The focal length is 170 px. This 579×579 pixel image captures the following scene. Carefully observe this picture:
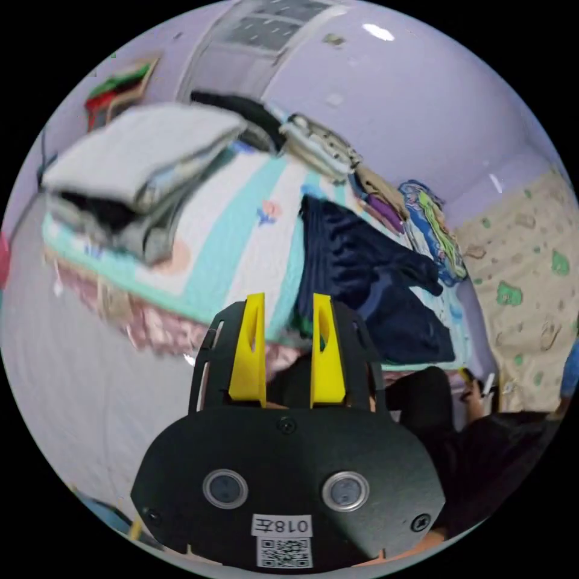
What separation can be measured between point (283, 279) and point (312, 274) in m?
0.07

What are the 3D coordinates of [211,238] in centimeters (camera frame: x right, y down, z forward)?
(-15.8, -11.0, 30.0)

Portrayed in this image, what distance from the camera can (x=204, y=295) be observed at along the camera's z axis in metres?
0.27

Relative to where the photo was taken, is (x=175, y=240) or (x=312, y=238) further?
(x=312, y=238)

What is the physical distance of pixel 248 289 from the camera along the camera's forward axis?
1.020 ft

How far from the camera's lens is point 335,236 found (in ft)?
1.56

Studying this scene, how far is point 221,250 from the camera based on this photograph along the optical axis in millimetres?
304

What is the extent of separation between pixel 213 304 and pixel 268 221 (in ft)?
0.78

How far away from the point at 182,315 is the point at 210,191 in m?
0.29

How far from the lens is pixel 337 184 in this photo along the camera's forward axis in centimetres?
79.6

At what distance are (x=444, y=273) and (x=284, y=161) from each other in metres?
1.77

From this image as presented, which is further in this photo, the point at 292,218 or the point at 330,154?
the point at 330,154

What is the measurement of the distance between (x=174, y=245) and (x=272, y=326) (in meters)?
0.24

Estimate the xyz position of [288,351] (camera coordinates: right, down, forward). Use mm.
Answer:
(-7, 116, 336)

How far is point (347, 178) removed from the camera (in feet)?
2.47

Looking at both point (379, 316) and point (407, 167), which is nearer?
point (379, 316)

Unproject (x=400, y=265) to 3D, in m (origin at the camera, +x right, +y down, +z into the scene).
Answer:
(0.539, -0.145, 0.739)

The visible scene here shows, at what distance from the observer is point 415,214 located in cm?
149.4

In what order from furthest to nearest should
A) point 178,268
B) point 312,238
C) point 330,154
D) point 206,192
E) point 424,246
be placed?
1. point 424,246
2. point 330,154
3. point 312,238
4. point 206,192
5. point 178,268

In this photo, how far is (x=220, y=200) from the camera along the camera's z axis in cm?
34.1

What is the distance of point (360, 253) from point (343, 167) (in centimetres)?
55.6

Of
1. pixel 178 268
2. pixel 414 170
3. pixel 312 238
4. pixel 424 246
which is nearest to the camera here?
pixel 178 268

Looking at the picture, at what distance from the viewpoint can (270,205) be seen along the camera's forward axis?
41.8cm
